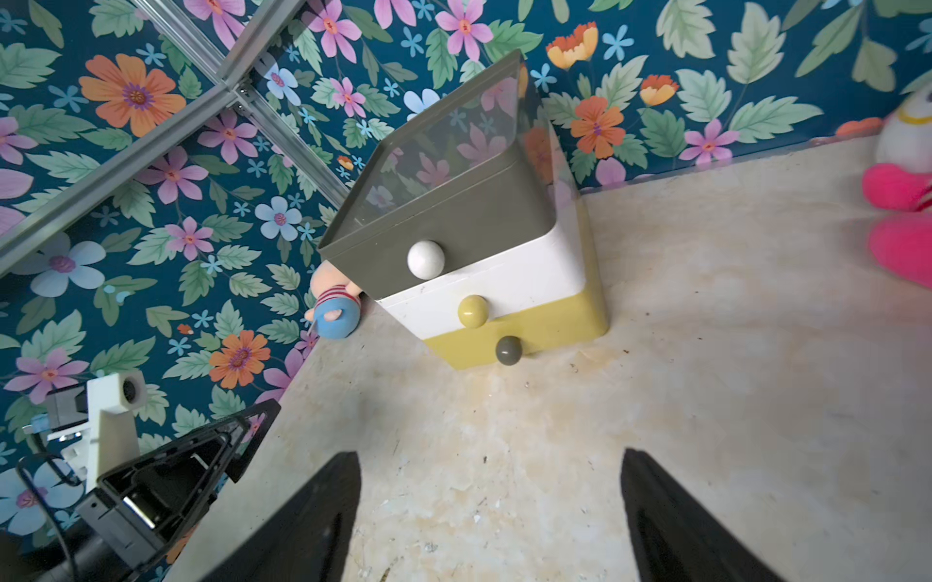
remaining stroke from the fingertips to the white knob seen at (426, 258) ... 6.7 inches
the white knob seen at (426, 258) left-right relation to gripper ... left
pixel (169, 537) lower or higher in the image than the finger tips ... lower
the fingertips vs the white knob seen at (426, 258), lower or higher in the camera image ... lower
